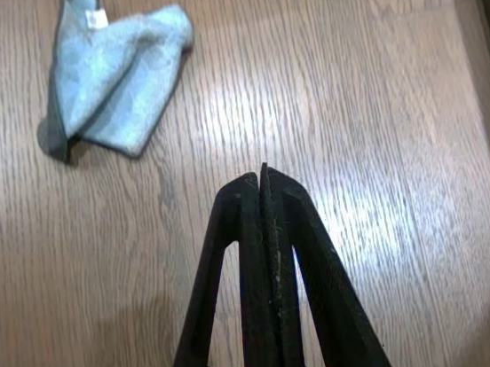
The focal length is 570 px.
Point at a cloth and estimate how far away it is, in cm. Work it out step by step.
Location: (115, 66)
Edges: (51, 70), (172, 90)
Span in pixels = √((172 - 51)² + (90 - 70)²) = 123 px
Physical span ≈ 12.8 cm
Depth = focal length × physical span / span in pixels = 570 × 12.8 / 123 = 59.3 cm
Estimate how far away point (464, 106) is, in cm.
62.3
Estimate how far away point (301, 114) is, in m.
0.631
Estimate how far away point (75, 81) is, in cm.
59.0
